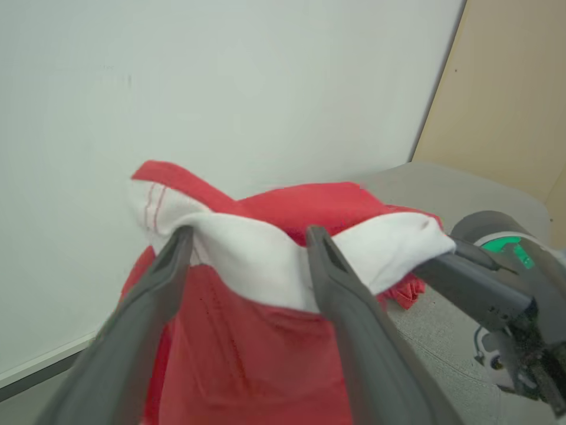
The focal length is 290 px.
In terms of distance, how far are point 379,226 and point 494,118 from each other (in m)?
1.422

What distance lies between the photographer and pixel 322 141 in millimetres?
925

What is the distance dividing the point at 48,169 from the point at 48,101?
3.97 inches

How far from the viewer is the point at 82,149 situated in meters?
0.427

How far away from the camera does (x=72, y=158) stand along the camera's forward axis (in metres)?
0.421

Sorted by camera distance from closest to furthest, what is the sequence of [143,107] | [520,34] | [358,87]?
1. [143,107]
2. [358,87]
3. [520,34]

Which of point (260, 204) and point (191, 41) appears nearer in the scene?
point (260, 204)

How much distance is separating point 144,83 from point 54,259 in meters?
0.346

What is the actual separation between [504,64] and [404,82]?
15.61 inches

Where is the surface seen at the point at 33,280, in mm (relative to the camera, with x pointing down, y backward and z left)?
(117, -439, 435)

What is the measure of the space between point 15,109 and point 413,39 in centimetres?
120.6

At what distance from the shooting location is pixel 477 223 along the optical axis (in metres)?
0.221

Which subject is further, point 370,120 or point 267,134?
point 370,120

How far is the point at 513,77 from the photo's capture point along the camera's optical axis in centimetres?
118.2

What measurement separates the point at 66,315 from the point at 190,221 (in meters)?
0.594

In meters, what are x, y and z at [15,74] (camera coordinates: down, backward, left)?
(-0.183, -0.331, 0.349)

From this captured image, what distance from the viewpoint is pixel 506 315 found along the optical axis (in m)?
0.154

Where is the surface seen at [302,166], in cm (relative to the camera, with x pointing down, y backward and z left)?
(-14.1, -90.5, -6.1)

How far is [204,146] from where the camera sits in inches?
23.90

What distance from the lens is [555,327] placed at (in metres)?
0.135

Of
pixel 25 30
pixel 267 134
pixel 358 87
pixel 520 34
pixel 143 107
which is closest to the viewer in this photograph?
pixel 25 30

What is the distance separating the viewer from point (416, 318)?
0.440 m

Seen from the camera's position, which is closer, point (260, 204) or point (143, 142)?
point (260, 204)
